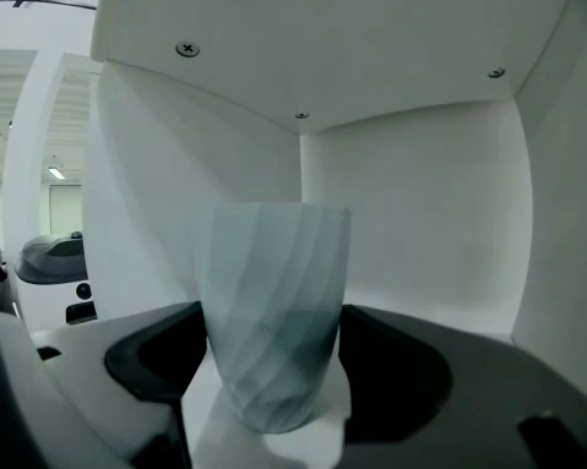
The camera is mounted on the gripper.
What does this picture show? A gripper with black-padded fingers is holding a pale blue-grey cup with a twisted faceted pattern inside a white compartment.
I need to know which is nearer the camera, the pale ribbed cup near (272, 311) or pixel (322, 191). pale ribbed cup near (272, 311)
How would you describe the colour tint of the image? Cool and slightly greenish
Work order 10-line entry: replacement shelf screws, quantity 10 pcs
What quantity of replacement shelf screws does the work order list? The work order lists 10 pcs of replacement shelf screws.
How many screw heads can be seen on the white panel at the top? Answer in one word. Three
